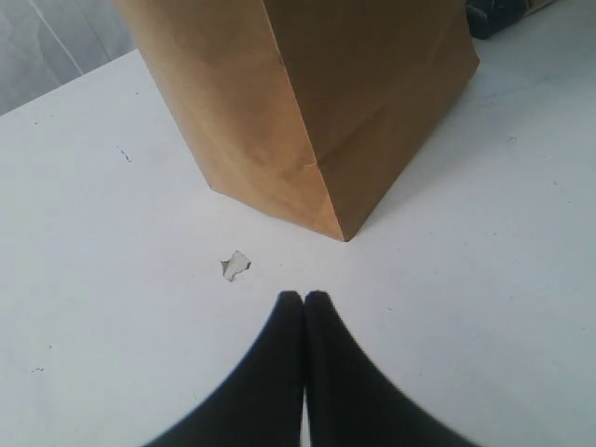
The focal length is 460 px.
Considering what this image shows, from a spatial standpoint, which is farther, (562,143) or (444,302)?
(562,143)

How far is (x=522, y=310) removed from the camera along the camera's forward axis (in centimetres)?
24.8

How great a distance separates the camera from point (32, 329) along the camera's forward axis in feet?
1.074

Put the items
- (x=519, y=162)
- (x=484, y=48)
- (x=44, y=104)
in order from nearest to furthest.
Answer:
(x=519, y=162), (x=484, y=48), (x=44, y=104)

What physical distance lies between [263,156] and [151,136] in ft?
0.788

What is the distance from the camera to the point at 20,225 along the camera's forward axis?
0.422m

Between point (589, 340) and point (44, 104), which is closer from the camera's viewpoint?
point (589, 340)

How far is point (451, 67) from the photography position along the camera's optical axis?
0.352m

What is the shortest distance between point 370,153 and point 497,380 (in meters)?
0.144

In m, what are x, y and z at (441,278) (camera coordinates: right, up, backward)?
(0.086, -0.045, -0.273)

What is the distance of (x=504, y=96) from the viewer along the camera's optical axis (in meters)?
0.378

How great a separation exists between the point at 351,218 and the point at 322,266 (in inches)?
1.47

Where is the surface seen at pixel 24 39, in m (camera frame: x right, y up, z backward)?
(-0.394, 0.237, -0.671)

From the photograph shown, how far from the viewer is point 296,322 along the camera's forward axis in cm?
9.7

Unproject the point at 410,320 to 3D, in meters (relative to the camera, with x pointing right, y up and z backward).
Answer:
(0.064, -0.066, -0.259)

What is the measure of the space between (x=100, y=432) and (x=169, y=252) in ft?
0.417

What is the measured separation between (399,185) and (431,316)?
0.109 meters

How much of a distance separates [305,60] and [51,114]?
486 millimetres

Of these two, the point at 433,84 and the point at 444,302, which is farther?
the point at 433,84

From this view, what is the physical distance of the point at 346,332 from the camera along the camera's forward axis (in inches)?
3.62

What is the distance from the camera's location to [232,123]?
0.906 feet

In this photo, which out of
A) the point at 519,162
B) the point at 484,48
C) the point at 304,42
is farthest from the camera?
the point at 484,48

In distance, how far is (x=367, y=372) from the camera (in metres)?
0.080
